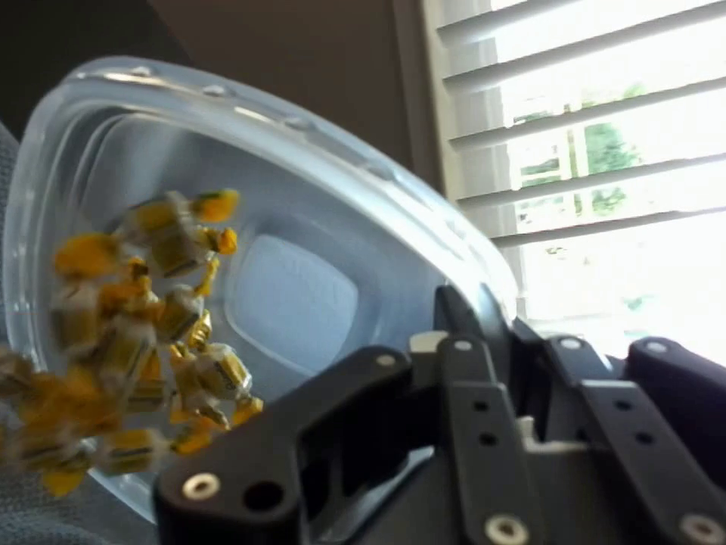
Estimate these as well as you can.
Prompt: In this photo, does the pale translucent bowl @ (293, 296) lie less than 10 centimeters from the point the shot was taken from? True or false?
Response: false

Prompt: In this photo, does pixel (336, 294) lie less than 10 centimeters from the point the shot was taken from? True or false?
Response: false

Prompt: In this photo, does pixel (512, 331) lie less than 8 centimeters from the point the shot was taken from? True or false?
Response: false

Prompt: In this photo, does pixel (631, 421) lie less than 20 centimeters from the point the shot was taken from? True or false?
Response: true

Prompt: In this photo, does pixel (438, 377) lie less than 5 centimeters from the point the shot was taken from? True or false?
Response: false

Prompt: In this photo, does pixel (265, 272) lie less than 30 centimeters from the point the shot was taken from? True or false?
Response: true

